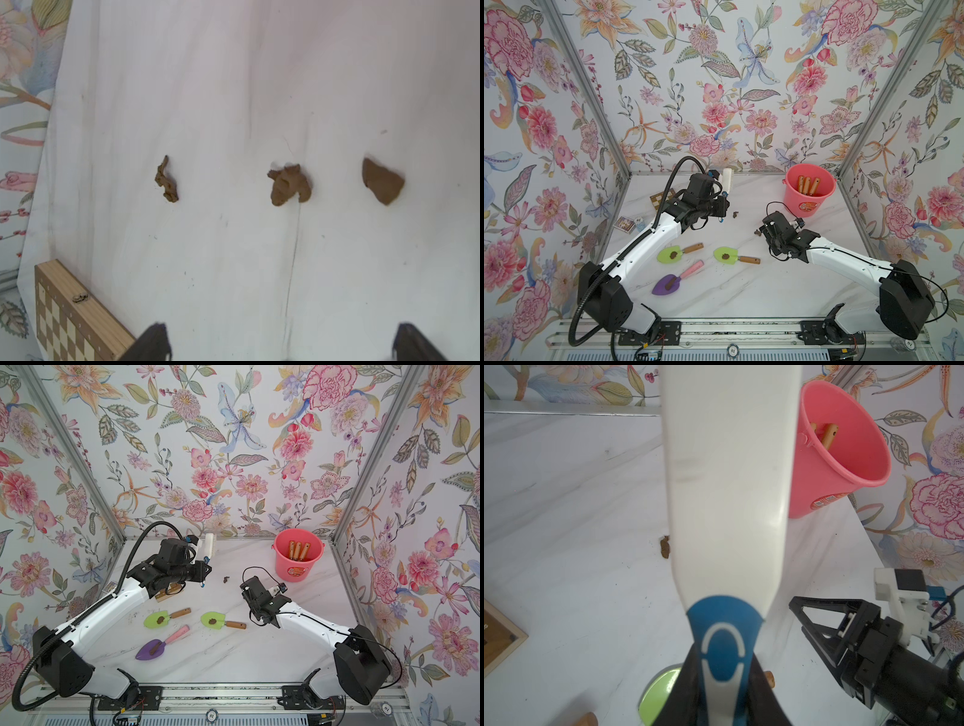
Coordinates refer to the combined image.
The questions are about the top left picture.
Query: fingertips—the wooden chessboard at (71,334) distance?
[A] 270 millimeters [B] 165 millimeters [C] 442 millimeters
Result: C
